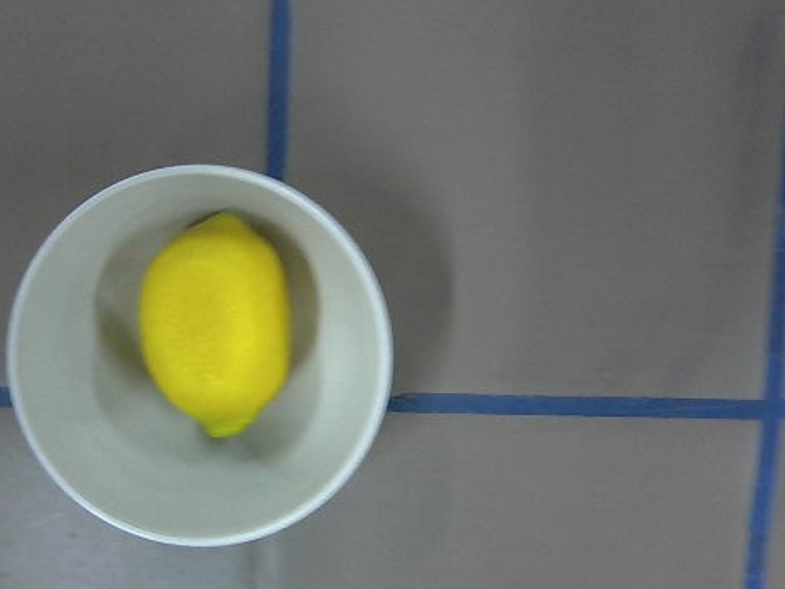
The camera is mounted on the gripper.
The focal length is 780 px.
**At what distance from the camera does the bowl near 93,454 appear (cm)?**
It's about 34.2 cm away.

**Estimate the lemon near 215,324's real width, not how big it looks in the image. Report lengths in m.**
Roughly 0.076 m.

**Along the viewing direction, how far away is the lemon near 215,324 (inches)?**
I'd estimate 12.8 in.

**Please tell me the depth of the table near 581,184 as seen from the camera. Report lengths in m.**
Somewhere near 0.370 m.

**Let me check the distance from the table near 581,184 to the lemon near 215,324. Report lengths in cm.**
Somewhere around 18.4 cm.

